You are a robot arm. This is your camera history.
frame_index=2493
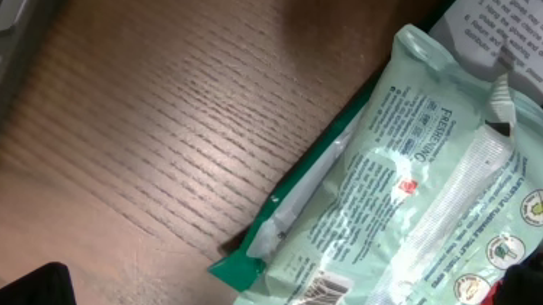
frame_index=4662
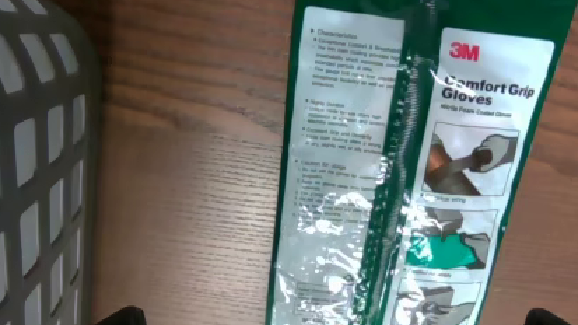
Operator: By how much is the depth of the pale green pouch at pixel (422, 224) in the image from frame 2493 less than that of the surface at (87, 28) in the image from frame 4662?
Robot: 0.077 meters.
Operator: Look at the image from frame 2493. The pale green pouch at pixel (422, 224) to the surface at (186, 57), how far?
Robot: About 0.115 meters.
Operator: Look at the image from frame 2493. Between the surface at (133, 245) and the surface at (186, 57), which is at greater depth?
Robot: The surface at (133, 245).
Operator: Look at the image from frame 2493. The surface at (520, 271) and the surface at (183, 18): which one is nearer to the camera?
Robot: The surface at (520, 271).
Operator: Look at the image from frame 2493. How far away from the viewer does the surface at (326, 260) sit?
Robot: About 0.178 meters.
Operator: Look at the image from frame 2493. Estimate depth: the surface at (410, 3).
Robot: About 0.176 meters.
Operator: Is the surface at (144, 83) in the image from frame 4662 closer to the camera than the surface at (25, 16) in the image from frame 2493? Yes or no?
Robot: No.
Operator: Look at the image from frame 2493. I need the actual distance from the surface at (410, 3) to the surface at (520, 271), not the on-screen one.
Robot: About 0.118 meters.
